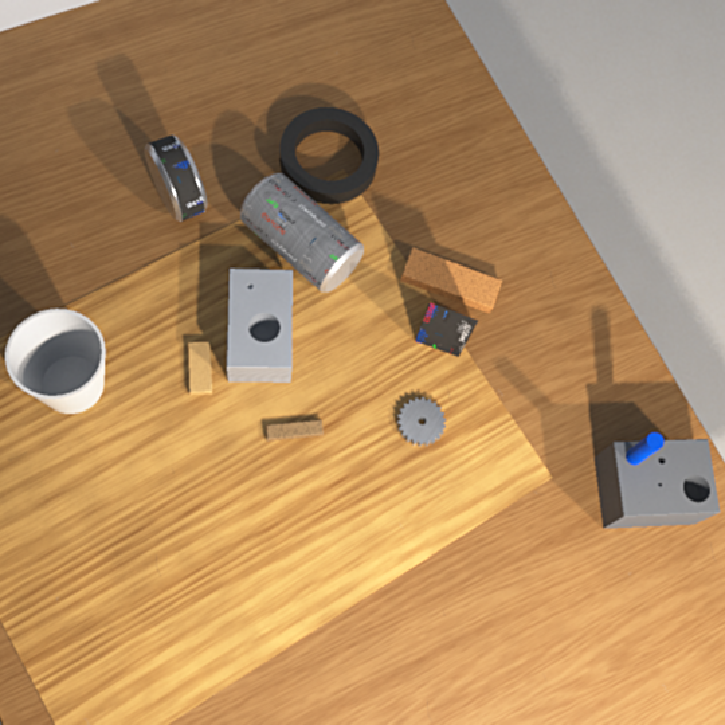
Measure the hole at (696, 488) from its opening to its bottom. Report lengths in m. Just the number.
0.027
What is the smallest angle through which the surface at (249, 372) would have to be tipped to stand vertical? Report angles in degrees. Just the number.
2
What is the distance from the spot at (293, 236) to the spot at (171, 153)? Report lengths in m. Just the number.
0.146
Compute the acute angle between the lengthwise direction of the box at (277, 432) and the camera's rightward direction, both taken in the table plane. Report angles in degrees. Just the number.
7
